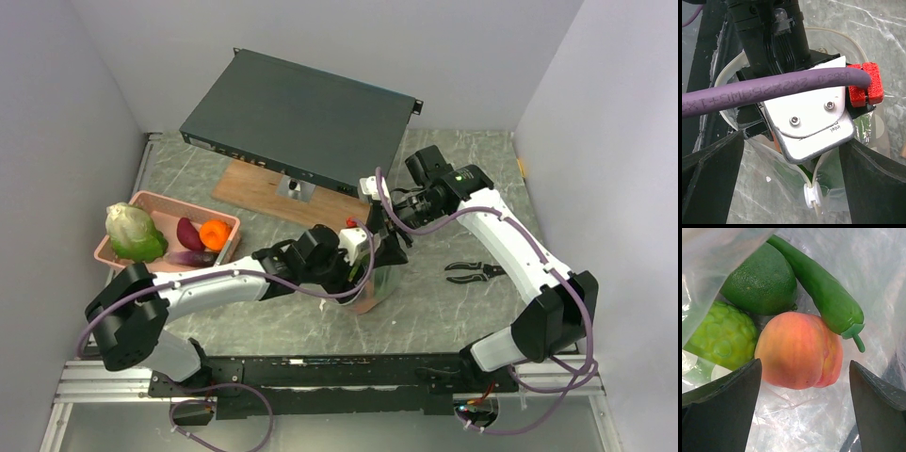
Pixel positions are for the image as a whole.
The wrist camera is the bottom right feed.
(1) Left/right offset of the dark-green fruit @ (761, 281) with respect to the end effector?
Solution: left by 4.1 cm
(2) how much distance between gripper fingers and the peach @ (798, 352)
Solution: about 1.1 cm
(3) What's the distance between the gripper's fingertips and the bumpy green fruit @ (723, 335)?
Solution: about 7.7 cm
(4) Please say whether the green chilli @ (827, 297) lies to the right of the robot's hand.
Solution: yep
